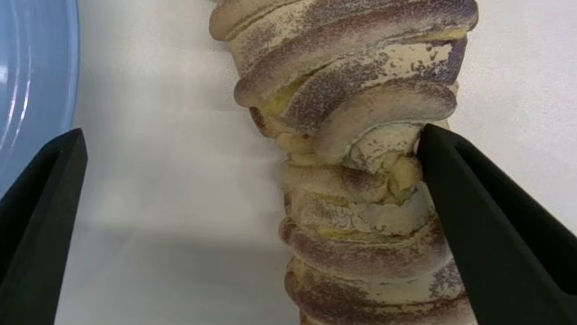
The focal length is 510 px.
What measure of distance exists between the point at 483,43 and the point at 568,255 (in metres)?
0.10

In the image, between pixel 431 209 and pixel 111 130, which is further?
pixel 111 130

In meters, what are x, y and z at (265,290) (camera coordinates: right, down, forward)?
(-0.009, 0.044, 0.175)

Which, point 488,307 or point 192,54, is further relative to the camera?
point 192,54

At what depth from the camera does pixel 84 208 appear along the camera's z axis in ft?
0.55

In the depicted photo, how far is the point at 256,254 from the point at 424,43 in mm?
87

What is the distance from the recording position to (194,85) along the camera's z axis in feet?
0.56

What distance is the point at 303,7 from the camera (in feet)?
0.41

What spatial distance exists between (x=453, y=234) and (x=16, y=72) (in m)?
0.14

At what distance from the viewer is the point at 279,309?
0.18 metres

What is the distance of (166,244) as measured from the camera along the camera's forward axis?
0.17 metres

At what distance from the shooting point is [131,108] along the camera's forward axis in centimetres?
16.8

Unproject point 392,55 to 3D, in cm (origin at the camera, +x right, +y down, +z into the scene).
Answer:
(2.4, -2.6, 12.7)

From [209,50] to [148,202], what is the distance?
0.183 feet

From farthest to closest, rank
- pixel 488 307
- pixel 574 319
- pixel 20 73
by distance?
pixel 20 73, pixel 488 307, pixel 574 319

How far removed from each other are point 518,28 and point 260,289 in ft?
0.40

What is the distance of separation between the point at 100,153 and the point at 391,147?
96 millimetres

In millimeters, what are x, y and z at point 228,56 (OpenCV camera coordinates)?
(-20, -35, 170)

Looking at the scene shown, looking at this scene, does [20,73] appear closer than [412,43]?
No

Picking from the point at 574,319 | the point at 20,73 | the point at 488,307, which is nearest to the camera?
the point at 574,319

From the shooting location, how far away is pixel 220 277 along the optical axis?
0.17 m

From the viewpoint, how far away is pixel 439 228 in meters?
0.14

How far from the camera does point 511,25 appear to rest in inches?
6.97
